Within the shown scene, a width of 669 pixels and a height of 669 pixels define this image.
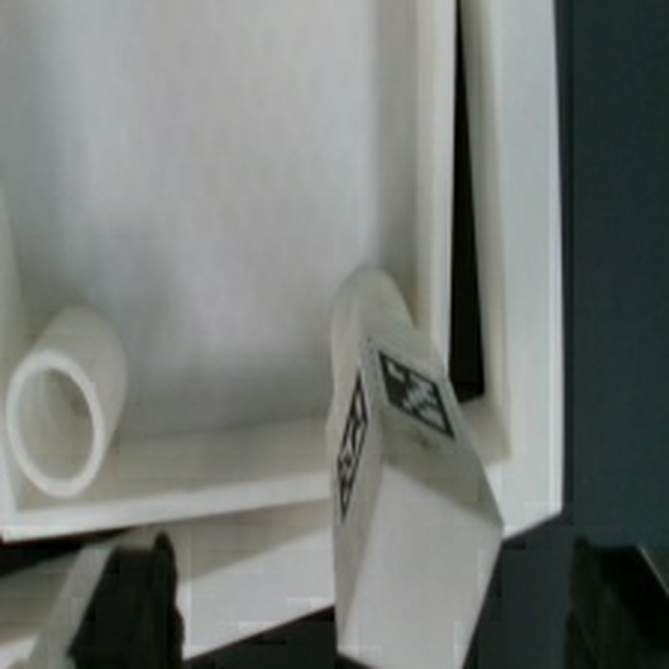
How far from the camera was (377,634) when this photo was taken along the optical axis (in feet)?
0.37

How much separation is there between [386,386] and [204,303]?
0.09 meters

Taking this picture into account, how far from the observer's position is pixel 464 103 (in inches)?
6.97

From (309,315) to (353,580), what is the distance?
88 mm

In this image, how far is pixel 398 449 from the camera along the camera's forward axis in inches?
4.35

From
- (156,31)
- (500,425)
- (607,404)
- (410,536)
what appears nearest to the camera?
(410,536)

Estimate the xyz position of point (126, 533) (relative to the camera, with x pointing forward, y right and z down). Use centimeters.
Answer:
(19.3, -8.7, 4.7)

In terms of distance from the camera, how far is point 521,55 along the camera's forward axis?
14.9 cm

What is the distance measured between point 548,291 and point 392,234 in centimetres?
5.7

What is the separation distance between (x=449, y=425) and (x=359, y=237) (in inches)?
2.67

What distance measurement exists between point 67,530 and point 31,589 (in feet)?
0.13

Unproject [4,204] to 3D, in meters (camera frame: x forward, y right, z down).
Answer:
(0.173, -0.123, -0.026)

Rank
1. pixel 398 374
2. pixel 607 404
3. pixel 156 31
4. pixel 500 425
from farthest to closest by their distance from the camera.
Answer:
pixel 607 404
pixel 500 425
pixel 156 31
pixel 398 374

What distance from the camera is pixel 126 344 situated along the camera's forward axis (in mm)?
187

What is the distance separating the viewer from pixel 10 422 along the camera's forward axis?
16.3cm

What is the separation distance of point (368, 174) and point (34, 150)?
0.398ft

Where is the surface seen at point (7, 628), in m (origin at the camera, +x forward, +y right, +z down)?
(0.187, -0.132, 0.067)

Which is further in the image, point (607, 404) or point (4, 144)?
point (607, 404)

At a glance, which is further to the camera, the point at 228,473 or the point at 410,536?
the point at 228,473

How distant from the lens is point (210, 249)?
0.597 ft

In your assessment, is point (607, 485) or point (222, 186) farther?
point (607, 485)

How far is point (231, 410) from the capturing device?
196 mm

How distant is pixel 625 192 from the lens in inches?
7.56
